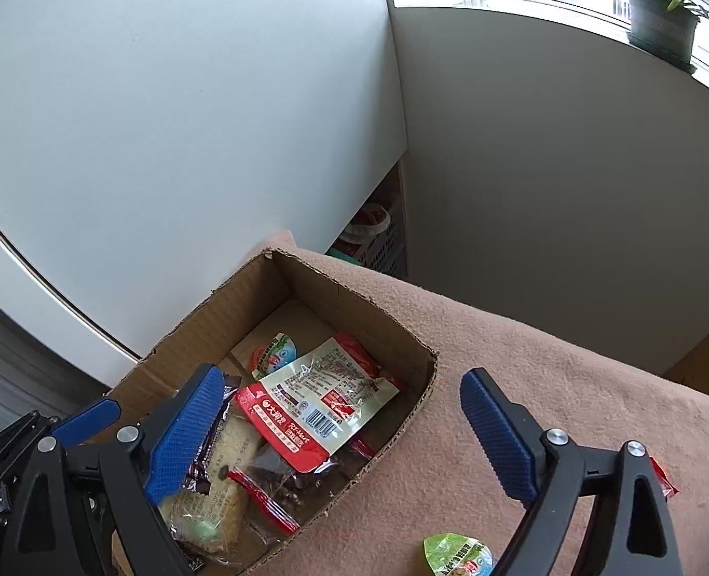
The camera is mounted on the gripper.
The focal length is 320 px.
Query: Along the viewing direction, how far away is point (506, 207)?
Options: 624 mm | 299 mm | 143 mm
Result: 624 mm
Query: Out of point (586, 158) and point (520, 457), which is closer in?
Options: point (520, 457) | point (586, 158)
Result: point (520, 457)
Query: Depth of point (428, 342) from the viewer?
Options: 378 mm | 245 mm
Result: 245 mm
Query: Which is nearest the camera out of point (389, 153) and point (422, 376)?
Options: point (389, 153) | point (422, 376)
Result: point (422, 376)
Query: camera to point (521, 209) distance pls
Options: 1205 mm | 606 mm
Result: 606 mm
